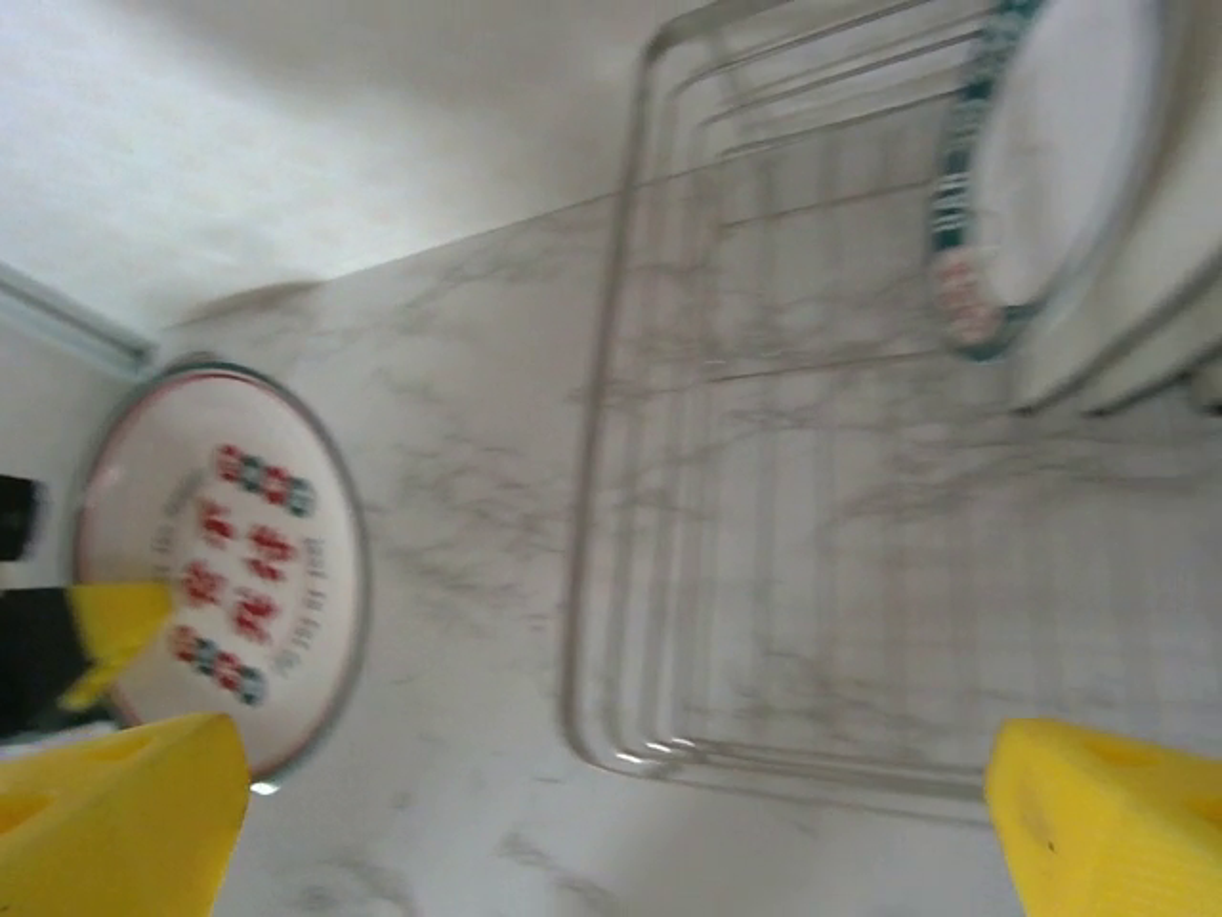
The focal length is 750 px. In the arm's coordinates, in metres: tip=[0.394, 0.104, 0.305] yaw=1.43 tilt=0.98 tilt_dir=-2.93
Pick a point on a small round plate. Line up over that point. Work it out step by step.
Small round plate: pixel (218, 495)
Going straight down, the gripper lands at: (920, 816)
Error right in the image ≈ -0.245 m
Error up in the image ≈ 0.123 m
Image right, in the arm's axes = (cos(yaw), sin(yaw)) = (cos(1.43), sin(1.43)) = (0.140, 0.990)
Image up, in the arm's axes = (-sin(yaw), cos(yaw)) = (-0.990, 0.140)
Move = error right * image right + error up * image up = -0.245 * (0.140, 0.990) + 0.123 * (-0.990, 0.140) = (-0.156, -0.225) m
Goal = tip + move = (0.394, 0.104) + (-0.156, -0.225) = (0.238, -0.121) m
Length of the move = sqrt((-0.156)^2 + (-0.225)^2) = 0.274 m
Lined up already (within 0.02 m)? 0.274 >= 0.02, so no
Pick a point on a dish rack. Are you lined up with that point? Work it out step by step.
Dish rack: pixel (842, 564)
Going straight down, the gripper lands at: (920, 816)
Error right in the image ≈ -0.019 m
Error up in the image ≈ 0.117 m
Image right, in the arm's axes = (cos(yaw), sin(yaw)) = (cos(1.43), sin(1.43)) = (0.140, 0.990)
Image up, in the arm's axes = (-sin(yaw), cos(yaw)) = (-0.990, 0.140)
Move = error right * image right + error up * image up = -0.019 * (0.140, 0.990) + 0.117 * (-0.990, 0.140) = (-0.118, -0.002) m
Goal = tip + move = (0.394, 0.104) + (-0.118, -0.002) = (0.276, 0.102) m
Length of the move = sqrt((-0.118)^2 + (-0.002)^2) = 0.118 m
Lined up (within 0.02 m)? 0.118 >= 0.02, so no
